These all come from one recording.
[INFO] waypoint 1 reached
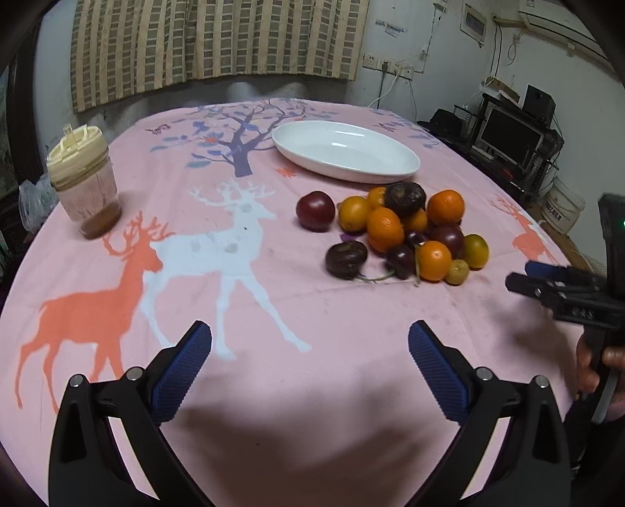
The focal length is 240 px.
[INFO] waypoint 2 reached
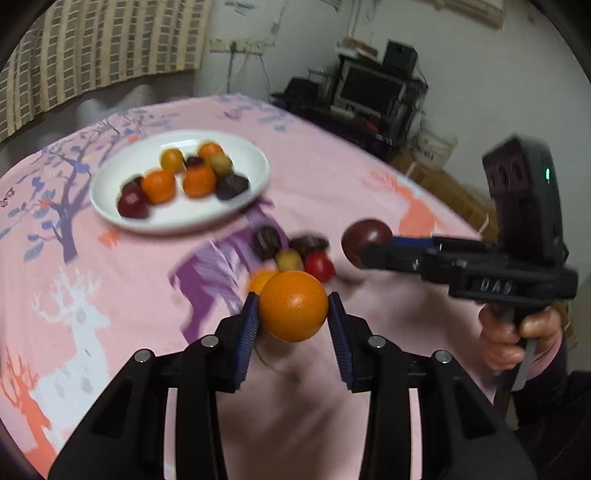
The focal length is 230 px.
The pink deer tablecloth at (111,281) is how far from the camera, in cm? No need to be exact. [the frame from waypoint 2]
16cm, roughly.

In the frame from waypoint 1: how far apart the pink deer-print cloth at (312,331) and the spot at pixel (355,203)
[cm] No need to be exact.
About 14cm.

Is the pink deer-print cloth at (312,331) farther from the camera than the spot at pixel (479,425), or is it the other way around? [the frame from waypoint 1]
That's the pink deer-print cloth at (312,331).

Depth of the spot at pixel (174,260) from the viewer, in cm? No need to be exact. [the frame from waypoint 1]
I'd estimate 19cm.

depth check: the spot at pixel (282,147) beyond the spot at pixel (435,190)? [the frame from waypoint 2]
Nope.

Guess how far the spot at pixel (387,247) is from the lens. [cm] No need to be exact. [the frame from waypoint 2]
Roughly 14cm.

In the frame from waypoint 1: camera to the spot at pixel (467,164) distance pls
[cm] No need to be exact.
The camera is 47cm from the spot at pixel (467,164).

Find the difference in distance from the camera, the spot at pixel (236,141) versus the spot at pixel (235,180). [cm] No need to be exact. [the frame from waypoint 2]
The spot at pixel (236,141) is 9cm farther back.

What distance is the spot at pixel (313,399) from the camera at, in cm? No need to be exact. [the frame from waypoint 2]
Somewhere near 14cm.

